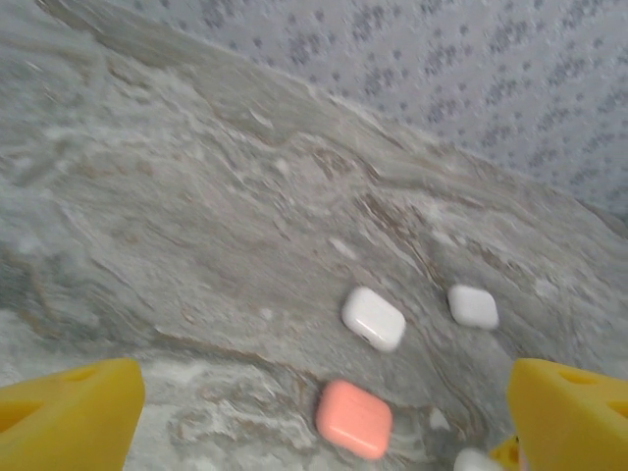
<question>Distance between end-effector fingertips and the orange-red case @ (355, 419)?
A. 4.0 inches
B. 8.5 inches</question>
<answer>B</answer>
